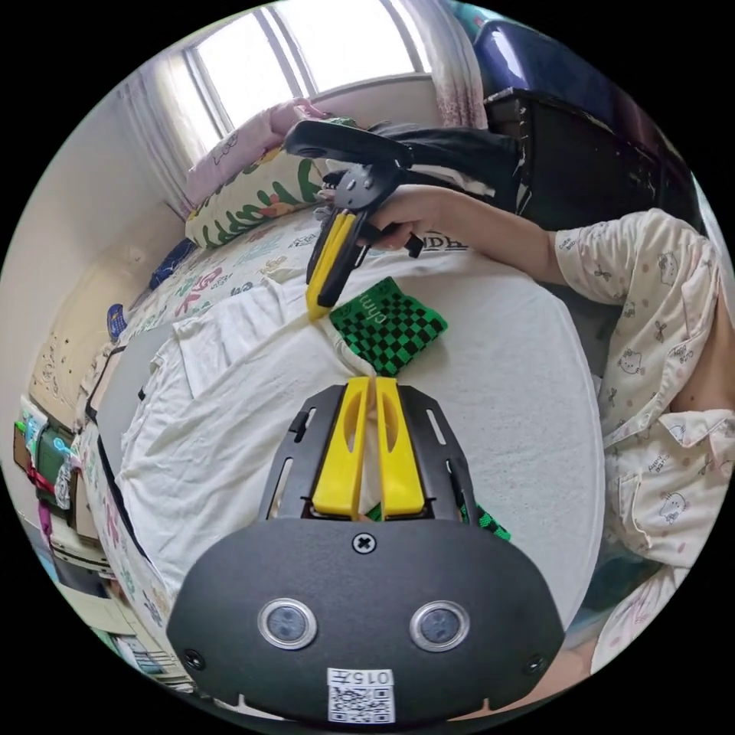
Operator: Need to know the nearer one: point (194,308) or point (302,469).
Robot: Point (302,469).
Operator: Of point (268,328) and point (518,284), is the latter farther from the camera? True or false?
Robot: False.
Operator: Is the camera closer to point (181,396) than to point (215,293)? True or false?
Robot: True.
Operator: How much is the distance from point (181,396) to point (268,328)?
Robot: 0.227 meters.
Operator: What's the 3D distance point (518,284) to point (194,308)?
Robot: 0.790 meters.
Operator: How far from the camera would you say point (181,315) is?
Robot: 0.519 meters.
